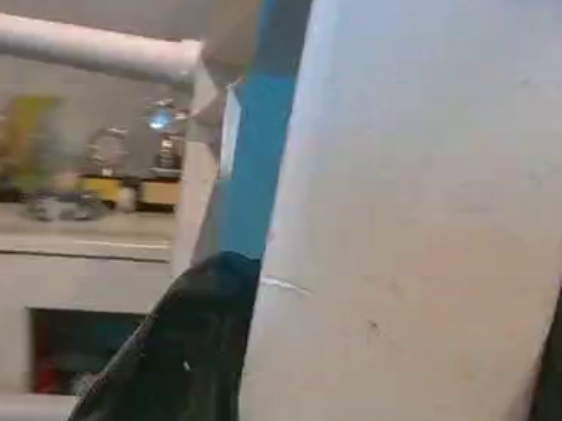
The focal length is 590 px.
Tell me how far into the scene pixel column 307, row 346 sits, measured from the camera.
[A] 3 in
[B] 5 in
[C] 17 in
[D] 9 in
[A] 3 in
How far into the scene is pixel column 348, row 348, counting from the camera? Roughly is fine.
3 in.
Let me know the depth of pixel column 318, row 337.
[A] 6 in
[B] 3 in
[C] 11 in
[B] 3 in
How far from the camera would you say pixel column 300, row 405 is?
[A] 6 in
[B] 2 in
[C] 1 in
[D] 3 in
[D] 3 in
Report the depth value at pixel column 321, row 379. Roughly is fine.
3 in.
What's the 3D distance pixel column 348, row 246 to pixel column 400, row 418?
[A] 2 in
[B] 1 in
[B] 1 in
Tell me how far into the scene pixel column 400, row 418 sits, measured from the camera.
[A] 6 in
[B] 3 in
[C] 2 in
[B] 3 in
Depth reading at pixel column 348, row 246?
[A] 2 in
[B] 3 in
[C] 6 in
[D] 1 in
[B] 3 in
